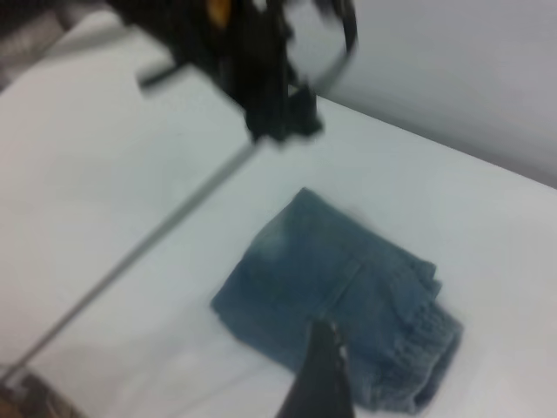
How far does the camera sit from the point at x=35, y=257? Report lengths in mm.
Seen from the camera, the point at x=35, y=257 lies at a depth of 817 millimeters.
How far does the camera sit from the point at x=82, y=174? Report lengths in mm.
Seen from the camera, the point at x=82, y=174 lies at a depth of 891 millimeters.
How far does the camera sit from the point at x=152, y=233? Report lengths in mm.
Seen from the camera, the point at x=152, y=233 lies at a depth of 802 millimeters.
